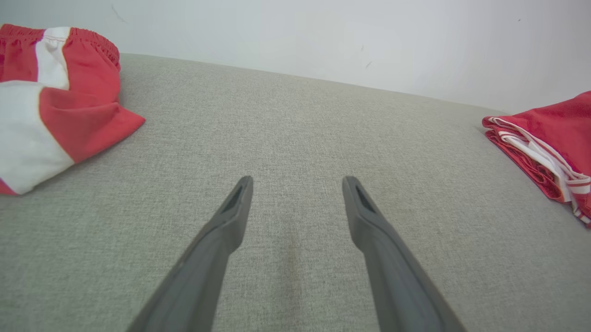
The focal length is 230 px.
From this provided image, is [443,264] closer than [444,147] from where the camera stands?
Yes

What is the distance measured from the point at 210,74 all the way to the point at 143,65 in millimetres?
91

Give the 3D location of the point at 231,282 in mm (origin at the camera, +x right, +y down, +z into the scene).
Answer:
(-37, 74, 133)

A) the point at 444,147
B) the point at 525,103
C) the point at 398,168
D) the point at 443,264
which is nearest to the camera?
the point at 443,264

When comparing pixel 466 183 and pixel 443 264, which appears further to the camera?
pixel 466 183

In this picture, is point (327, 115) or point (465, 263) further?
point (327, 115)

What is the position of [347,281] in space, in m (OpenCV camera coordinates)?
(0.035, 0.080, 0.146)

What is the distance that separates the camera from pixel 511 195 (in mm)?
245

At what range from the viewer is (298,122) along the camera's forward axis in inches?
9.99

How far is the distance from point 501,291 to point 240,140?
25.1 centimetres

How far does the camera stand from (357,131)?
0.27 meters

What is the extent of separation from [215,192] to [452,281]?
0.19 m

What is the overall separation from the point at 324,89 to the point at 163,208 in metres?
0.28

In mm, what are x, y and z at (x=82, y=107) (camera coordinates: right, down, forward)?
(-151, -37, 155)

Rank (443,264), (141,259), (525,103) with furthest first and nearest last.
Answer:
(525,103) > (443,264) > (141,259)

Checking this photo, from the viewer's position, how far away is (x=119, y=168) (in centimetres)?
16.9

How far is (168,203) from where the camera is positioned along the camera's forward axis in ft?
0.51

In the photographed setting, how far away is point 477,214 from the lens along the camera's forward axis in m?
0.21

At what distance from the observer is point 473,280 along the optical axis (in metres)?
0.17

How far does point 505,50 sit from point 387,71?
1.179ft

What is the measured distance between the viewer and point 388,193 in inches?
8.03

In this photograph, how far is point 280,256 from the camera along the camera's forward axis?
14.8 centimetres

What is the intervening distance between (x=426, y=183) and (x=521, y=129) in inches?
9.68
